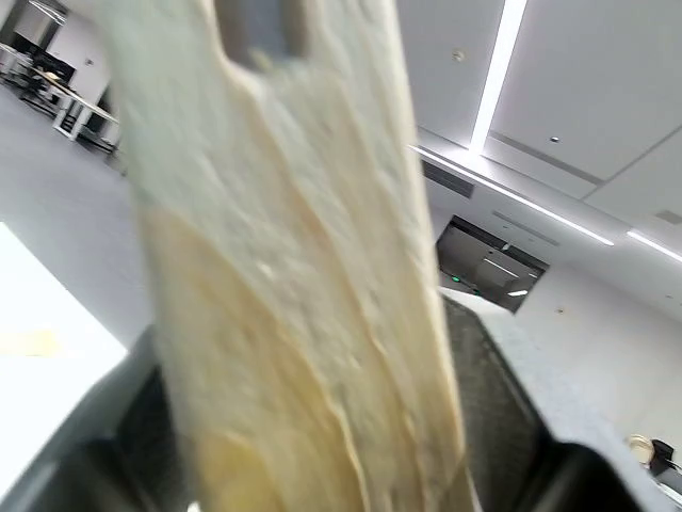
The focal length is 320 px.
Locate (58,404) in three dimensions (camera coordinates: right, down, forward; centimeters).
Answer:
(-30.6, 14.2, 35.1)

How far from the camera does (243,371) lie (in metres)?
0.056

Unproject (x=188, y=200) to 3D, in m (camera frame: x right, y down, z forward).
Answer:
(-0.025, -0.012, 0.054)

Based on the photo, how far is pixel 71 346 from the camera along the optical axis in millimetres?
442

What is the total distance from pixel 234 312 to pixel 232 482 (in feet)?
0.105

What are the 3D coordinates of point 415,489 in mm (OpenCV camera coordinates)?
(15, 42, 63)

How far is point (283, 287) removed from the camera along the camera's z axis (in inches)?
2.18

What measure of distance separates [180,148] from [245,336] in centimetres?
3.3

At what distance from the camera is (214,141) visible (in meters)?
0.053

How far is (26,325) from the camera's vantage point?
1.384 ft

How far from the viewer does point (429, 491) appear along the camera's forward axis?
63 millimetres

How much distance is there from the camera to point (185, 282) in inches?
2.17

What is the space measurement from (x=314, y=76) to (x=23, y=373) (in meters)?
0.485

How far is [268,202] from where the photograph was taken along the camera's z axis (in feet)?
0.177

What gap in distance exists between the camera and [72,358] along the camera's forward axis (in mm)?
424

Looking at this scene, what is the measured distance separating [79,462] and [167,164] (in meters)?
0.048
